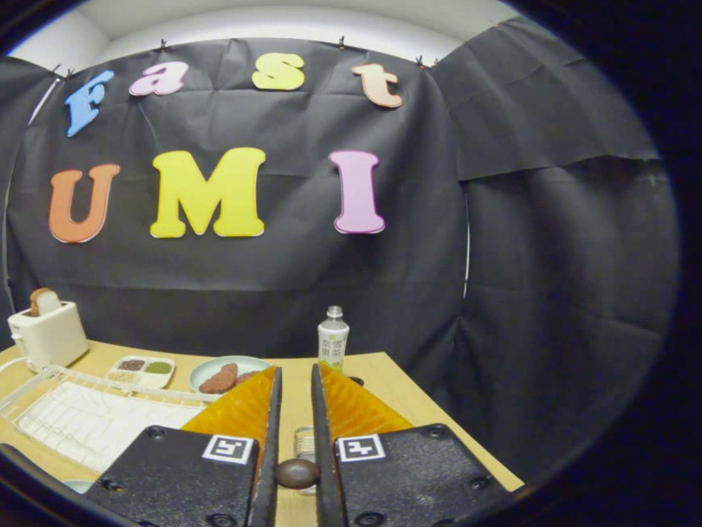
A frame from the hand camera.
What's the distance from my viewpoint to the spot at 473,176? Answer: 801 millimeters
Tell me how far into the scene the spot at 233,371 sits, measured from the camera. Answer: 495 millimeters
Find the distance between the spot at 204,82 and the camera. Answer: 566 millimeters
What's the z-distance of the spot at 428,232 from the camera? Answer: 829 millimeters
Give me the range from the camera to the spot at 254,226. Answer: 673 millimeters
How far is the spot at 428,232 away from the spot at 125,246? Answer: 947 millimeters
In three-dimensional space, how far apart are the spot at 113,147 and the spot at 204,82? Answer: 404 millimeters
